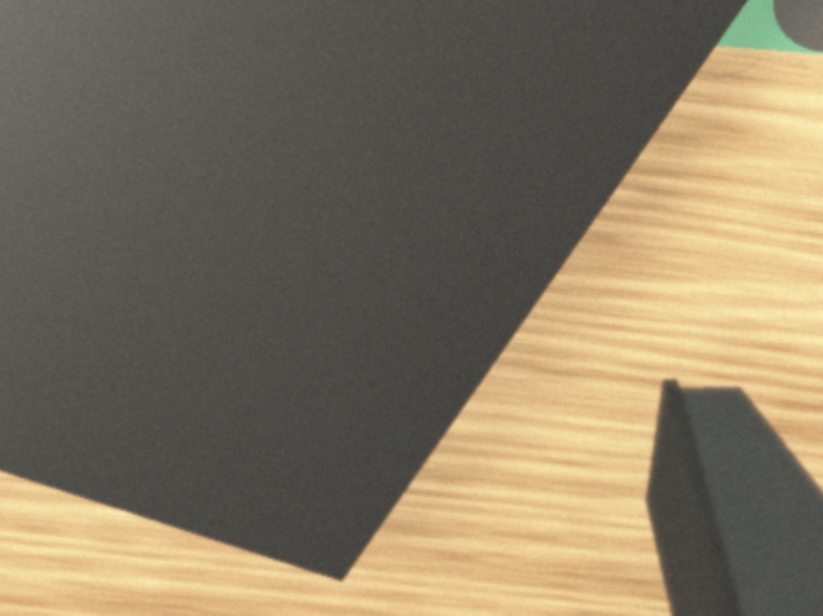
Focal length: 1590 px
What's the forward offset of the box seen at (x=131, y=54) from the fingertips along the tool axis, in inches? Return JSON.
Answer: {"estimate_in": 3.9}
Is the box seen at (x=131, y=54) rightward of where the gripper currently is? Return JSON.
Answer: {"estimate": false}
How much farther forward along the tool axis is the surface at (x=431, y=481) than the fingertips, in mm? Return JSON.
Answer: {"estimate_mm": 126}
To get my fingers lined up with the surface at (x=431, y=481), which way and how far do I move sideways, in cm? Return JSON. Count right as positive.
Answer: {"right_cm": 2.5}
